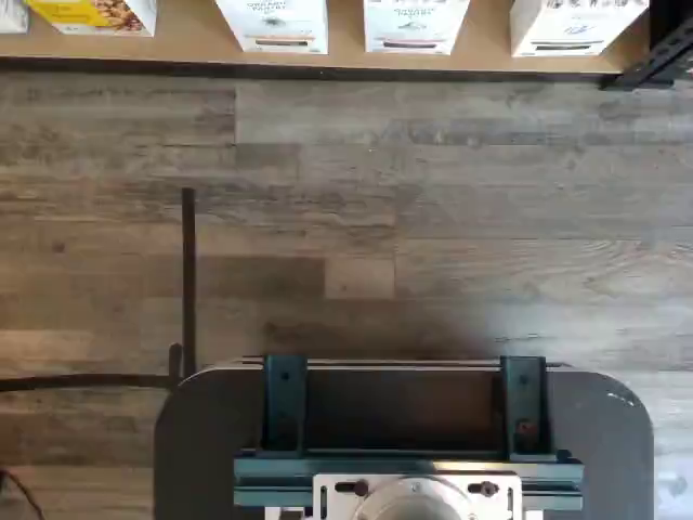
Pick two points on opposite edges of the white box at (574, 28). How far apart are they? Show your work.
Physical size ≈ 14.6 cm
Edges: (511, 28), (625, 28)
Size in the image = 625 - 511 = 114 px
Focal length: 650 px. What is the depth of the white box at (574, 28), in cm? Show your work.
Depth = focal length * physical size / size in the image = 650 * 14.6 / 114 = 83.2 cm
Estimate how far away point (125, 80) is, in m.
1.007
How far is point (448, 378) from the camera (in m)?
0.639
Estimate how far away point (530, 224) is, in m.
0.990
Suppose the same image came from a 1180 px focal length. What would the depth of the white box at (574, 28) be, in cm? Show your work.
Depth = focal length * physical size / size in the image = 1180 * 14.6 / 114 = 151.1 cm
